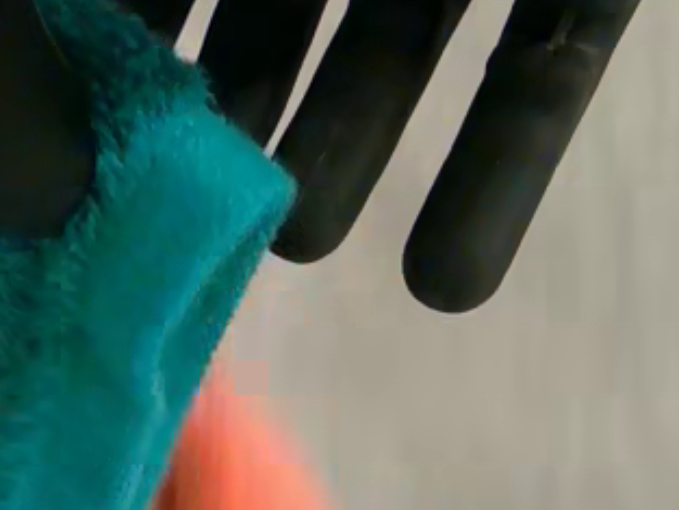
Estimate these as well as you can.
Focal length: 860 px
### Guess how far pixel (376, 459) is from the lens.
25 inches

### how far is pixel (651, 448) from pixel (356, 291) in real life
9 inches

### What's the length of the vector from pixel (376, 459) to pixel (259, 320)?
5 inches

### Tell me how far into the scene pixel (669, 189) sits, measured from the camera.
23 inches

